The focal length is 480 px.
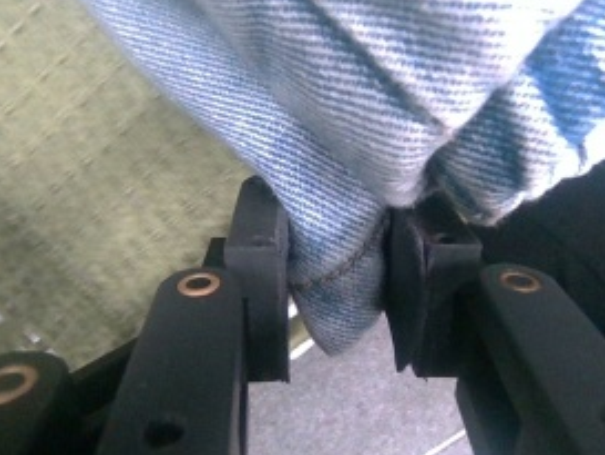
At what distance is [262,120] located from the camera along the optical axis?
90 millimetres

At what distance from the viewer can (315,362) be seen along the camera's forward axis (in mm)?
1061

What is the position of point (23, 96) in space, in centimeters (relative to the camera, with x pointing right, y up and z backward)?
(-14.7, 6.9, -25.6)

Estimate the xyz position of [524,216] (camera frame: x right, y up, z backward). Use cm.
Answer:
(17.1, 0.8, -36.8)

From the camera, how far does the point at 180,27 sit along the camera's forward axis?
8.9 cm

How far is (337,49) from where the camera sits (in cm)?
7.3

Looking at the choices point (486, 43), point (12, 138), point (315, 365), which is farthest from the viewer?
point (315, 365)

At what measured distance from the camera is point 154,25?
0.09 meters

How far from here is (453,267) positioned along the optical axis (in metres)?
0.08

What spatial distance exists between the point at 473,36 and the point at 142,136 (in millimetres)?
228

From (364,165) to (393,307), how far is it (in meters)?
0.04

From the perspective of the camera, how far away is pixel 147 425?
0.176 feet

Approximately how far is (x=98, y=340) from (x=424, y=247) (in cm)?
23.6

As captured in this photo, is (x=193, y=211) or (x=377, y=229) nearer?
(x=377, y=229)

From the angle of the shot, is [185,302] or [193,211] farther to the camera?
[193,211]

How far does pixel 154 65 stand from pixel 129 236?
0.20 metres

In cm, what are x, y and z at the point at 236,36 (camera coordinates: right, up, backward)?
(-1.1, 3.3, -8.4)

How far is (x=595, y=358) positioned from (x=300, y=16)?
63 mm

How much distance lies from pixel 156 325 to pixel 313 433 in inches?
44.70

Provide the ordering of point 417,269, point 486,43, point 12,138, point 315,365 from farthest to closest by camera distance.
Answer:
point 315,365 > point 12,138 > point 417,269 > point 486,43

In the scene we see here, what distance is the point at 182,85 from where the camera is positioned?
9.2 cm

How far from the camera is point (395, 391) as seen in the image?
1083 mm

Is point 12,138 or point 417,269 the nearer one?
point 417,269
